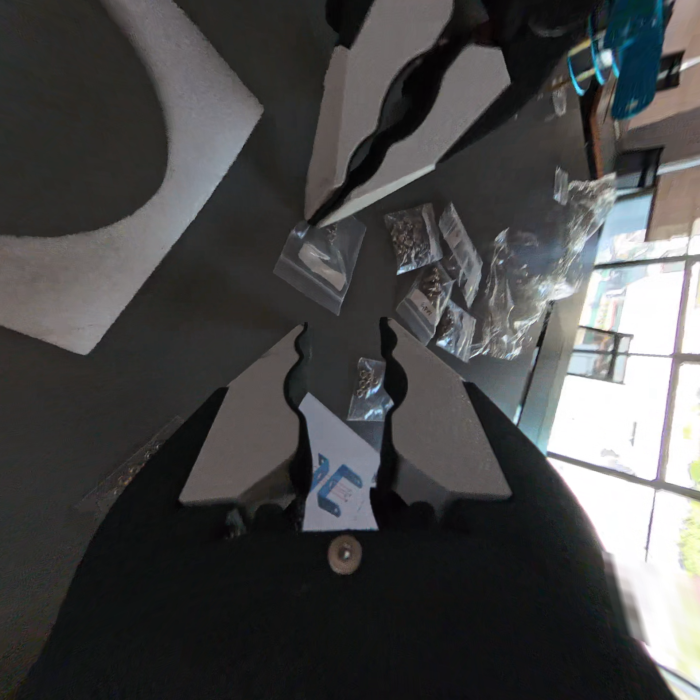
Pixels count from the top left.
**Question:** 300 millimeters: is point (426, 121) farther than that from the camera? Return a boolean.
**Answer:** false

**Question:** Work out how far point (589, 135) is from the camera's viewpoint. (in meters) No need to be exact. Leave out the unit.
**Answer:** 1.99

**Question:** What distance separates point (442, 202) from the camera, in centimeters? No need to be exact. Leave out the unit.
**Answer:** 23

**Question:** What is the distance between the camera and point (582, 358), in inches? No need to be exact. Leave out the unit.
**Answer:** 87

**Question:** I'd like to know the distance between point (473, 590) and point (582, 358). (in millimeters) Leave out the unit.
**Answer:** 2779

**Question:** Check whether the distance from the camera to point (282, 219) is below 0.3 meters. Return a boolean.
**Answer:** true

